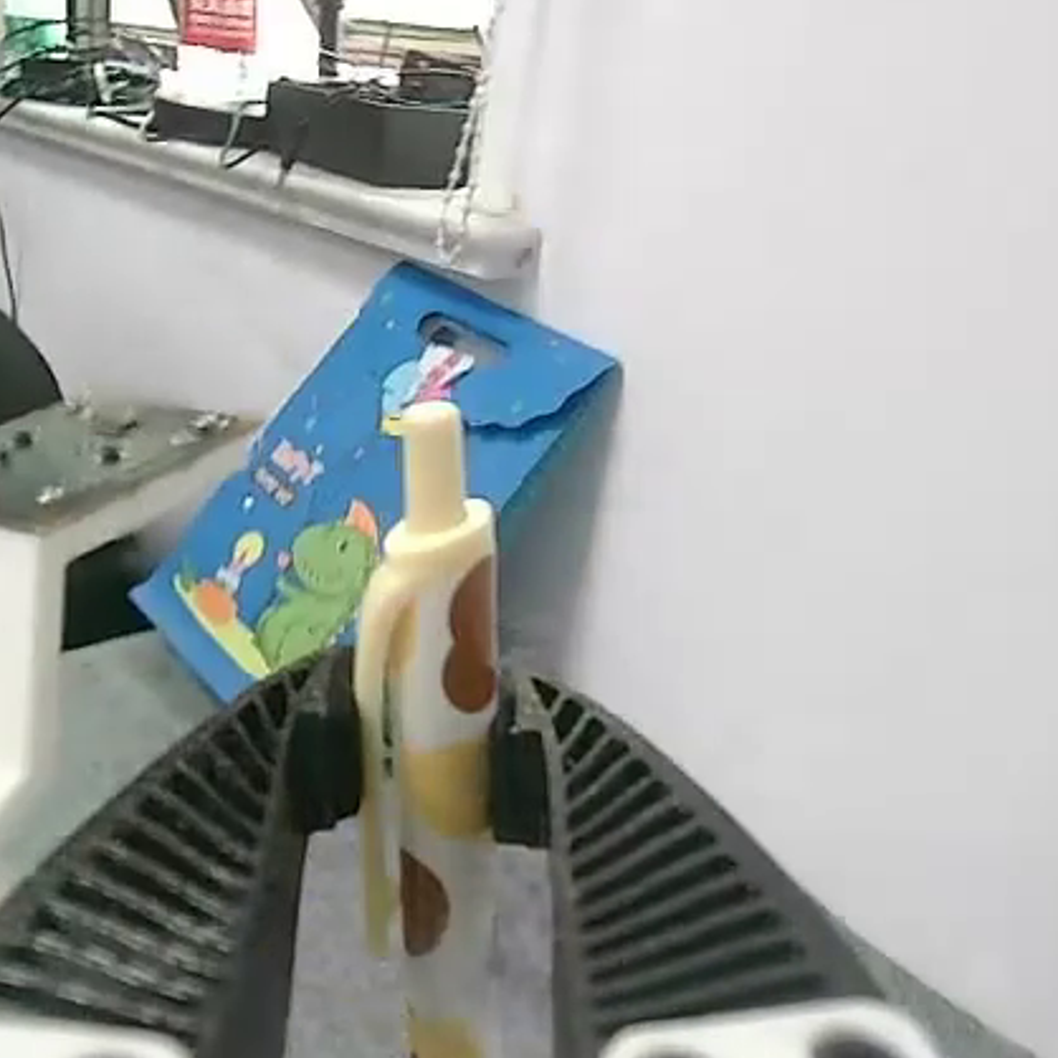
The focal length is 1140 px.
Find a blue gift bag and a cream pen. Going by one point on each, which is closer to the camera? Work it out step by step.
Blue gift bag: pixel (264, 583), depth ~ 59.0 cm
Cream pen: pixel (426, 623), depth ~ 11.4 cm
Comparison: 11.4 < 59.0
Closer: cream pen
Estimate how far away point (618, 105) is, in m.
0.53
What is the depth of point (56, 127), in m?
0.95
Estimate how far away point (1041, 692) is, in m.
0.44
